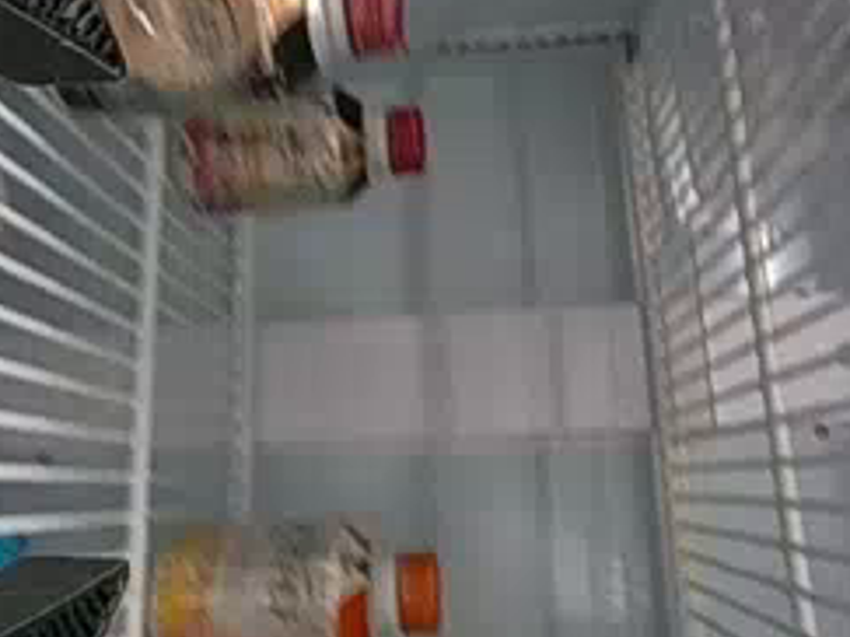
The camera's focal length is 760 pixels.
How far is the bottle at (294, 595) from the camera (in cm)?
33.3
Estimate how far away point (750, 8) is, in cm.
33.2
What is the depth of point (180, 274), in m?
0.489
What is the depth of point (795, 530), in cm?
30.8
